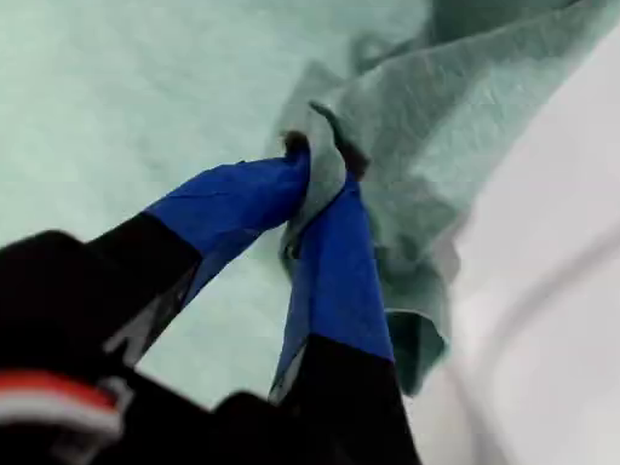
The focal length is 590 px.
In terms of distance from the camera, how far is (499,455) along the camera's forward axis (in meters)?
0.236

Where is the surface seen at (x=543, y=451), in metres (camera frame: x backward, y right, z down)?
(-0.228, 0.088, 0.083)

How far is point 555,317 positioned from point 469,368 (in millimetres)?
38

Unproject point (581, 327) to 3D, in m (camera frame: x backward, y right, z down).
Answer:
(-0.218, 0.099, 0.035)

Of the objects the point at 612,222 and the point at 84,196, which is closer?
the point at 612,222

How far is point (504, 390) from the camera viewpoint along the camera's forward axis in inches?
9.09

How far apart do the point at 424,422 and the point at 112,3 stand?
0.232 m

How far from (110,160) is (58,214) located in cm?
4.7

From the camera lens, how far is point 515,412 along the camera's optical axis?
230mm

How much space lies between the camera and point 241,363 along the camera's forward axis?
283 mm

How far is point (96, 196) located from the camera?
29.5 cm

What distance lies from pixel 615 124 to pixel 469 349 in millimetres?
96

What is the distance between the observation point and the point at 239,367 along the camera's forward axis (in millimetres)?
284

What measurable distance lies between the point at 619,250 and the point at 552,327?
36 millimetres

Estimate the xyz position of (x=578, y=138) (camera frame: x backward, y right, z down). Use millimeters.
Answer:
(-208, 94, -33)

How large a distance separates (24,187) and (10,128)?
0.101 ft

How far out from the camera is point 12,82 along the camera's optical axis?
306 millimetres

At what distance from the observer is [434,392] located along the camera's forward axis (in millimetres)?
242

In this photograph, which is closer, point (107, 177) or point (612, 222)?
point (612, 222)

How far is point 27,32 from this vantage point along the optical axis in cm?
29.8

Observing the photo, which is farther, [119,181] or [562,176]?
[119,181]
